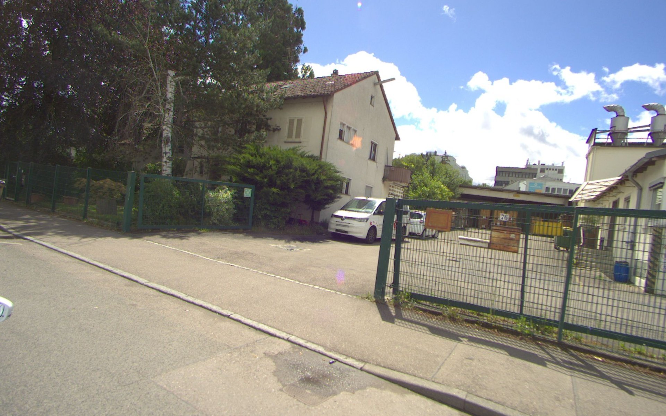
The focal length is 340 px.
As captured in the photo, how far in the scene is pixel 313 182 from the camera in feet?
45.9

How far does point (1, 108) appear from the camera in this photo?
1472 cm

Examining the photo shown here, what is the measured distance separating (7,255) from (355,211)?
1064 centimetres

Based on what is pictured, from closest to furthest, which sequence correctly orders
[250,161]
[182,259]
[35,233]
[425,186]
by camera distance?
[182,259] < [35,233] < [250,161] < [425,186]

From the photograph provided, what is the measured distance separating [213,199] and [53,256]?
5.74m

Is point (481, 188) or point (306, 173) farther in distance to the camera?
point (481, 188)

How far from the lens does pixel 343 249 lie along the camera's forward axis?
11548mm

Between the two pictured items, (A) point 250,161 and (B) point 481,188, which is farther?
(B) point 481,188

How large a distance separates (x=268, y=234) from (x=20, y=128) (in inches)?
476

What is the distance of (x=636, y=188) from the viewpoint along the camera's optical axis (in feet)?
39.8

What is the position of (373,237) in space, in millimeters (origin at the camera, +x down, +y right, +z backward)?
(793, 1586, -14073)

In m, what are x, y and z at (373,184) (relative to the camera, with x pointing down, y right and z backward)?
(-2.09, 2.55, -22.48)

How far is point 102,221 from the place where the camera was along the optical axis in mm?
11276

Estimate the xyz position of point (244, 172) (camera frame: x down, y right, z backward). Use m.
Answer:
(-1.72, -3.57, -13.59)

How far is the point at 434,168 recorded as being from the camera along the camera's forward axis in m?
40.0

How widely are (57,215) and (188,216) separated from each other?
517 centimetres

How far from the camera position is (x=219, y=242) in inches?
391

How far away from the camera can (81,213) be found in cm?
1269

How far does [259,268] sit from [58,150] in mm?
16519

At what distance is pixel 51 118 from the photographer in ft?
49.9

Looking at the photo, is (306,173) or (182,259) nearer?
(182,259)

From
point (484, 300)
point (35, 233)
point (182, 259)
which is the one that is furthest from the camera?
point (35, 233)

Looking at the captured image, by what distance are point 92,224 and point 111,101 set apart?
6.92 metres
